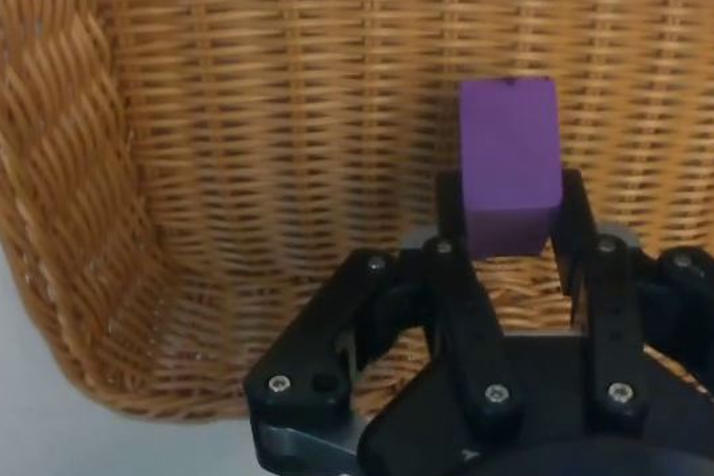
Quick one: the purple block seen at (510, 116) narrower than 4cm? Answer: yes
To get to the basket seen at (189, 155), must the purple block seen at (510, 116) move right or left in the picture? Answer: left
